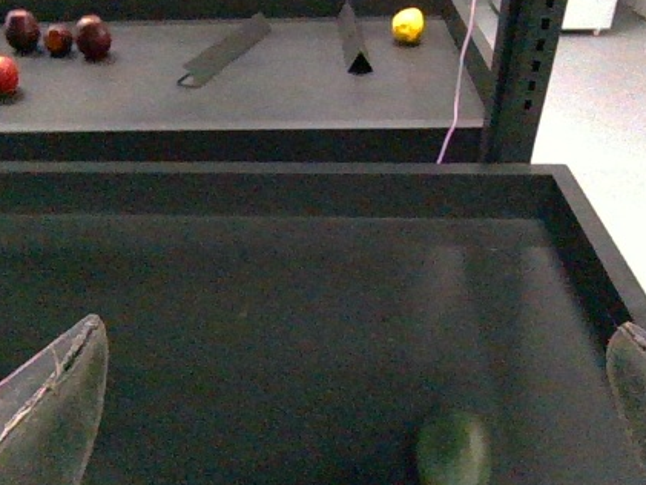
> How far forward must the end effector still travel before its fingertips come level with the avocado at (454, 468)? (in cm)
22.5
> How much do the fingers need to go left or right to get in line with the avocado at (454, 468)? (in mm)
right by 103
